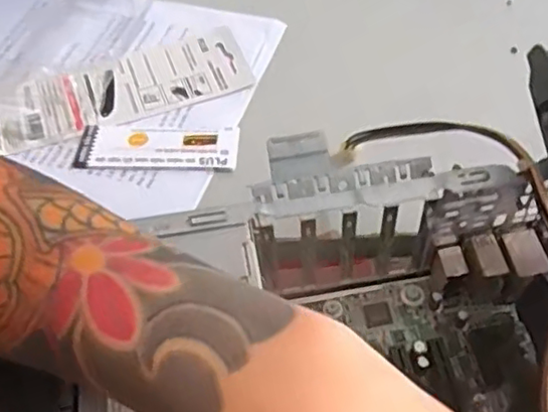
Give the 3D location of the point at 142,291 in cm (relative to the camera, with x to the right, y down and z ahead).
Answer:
(-4.0, 2.6, 19.8)

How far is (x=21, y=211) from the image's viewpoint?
0.219 metres

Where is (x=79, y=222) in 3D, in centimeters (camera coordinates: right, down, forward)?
(-6.4, 0.5, 21.7)

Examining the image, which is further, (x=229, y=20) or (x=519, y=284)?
(x=229, y=20)

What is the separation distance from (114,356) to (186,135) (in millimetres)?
267

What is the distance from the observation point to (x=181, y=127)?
446mm

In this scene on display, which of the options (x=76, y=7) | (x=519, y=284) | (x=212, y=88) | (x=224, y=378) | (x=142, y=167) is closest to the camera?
(x=224, y=378)

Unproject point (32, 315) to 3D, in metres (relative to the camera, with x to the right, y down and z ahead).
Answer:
(-0.074, 0.034, 0.201)

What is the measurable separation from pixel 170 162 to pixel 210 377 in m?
0.262

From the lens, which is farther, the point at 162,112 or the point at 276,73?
the point at 276,73

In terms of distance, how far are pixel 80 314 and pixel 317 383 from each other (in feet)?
0.243

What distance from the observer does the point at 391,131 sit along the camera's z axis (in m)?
0.368

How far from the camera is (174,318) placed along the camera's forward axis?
7.50 inches

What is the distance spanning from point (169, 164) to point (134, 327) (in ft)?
0.797

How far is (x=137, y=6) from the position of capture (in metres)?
0.528

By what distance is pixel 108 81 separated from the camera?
18.80 inches

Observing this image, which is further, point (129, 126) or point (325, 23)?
point (325, 23)

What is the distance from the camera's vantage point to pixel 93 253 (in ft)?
0.678

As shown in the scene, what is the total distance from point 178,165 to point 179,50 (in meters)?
0.119

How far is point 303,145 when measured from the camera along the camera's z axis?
0.323m

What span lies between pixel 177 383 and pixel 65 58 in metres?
0.379

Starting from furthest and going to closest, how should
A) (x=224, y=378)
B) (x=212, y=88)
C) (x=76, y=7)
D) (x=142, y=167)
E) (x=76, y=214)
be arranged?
(x=76, y=7) → (x=212, y=88) → (x=142, y=167) → (x=76, y=214) → (x=224, y=378)

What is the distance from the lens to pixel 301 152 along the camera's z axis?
1.065 ft
